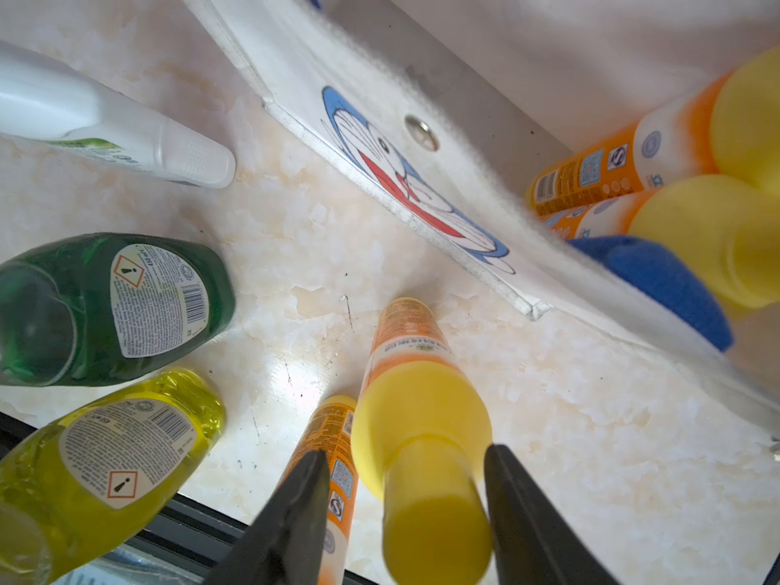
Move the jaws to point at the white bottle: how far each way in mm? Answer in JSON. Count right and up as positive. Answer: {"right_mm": -164, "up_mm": 84}
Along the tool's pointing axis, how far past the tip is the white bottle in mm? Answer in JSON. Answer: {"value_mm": 115}
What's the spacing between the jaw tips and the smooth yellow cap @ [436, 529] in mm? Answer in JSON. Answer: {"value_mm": 18}
